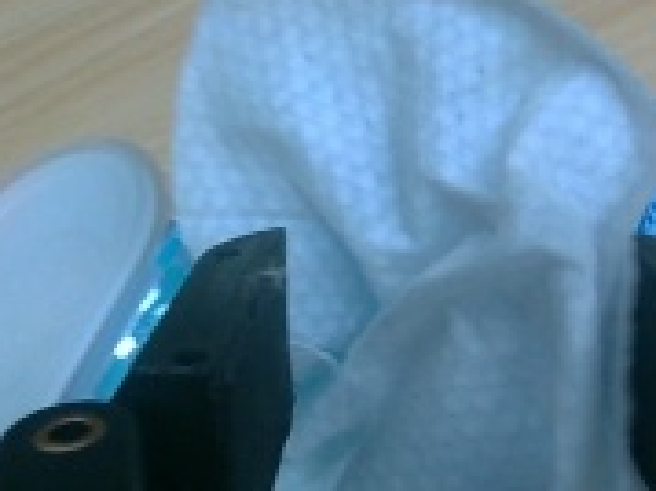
Q1. Is it the surface at (64, 108) or the surface at (89, 210) that's closer to the camera?
A1. The surface at (89, 210), by the look of it.

Q2. What's the depth of the surface at (624, 38) in this frame? (Unit: centimeters)
A2. I'd estimate 26.6 cm.

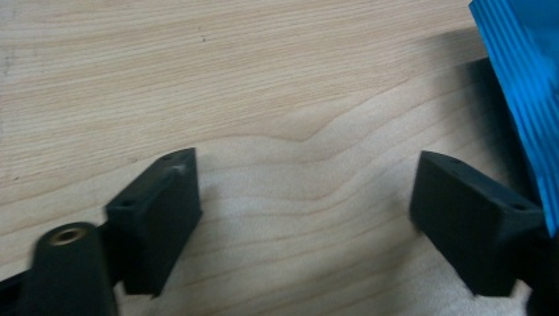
Q3. Is it the surface at (239, 282) or the surface at (294, 24) that's closer to the camera?
A3. The surface at (239, 282), by the look of it.

Q4. What's the depth of the surface at (17, 213) in this frame? (Unit: centimeters)
A4. I'd estimate 10.1 cm.

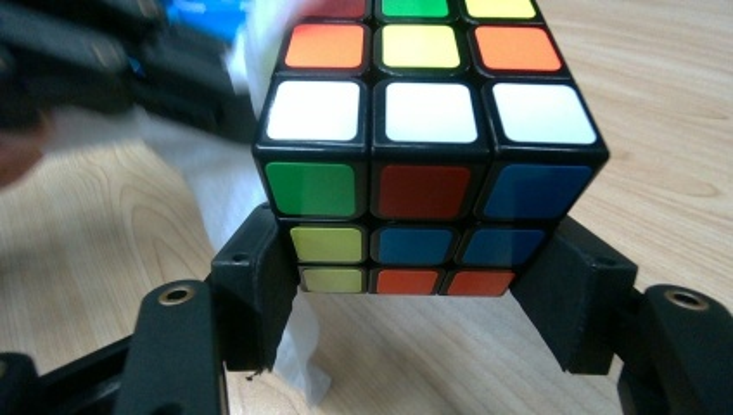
Q5. Is it the surface at (109, 255) or the surface at (235, 324) that's closer to the camera?
A5. The surface at (235, 324), by the look of it.

Q6. What's the depth of the surface at (301, 386) in this frame? (Unit: centimeters)
A6. I'd estimate 15.2 cm.

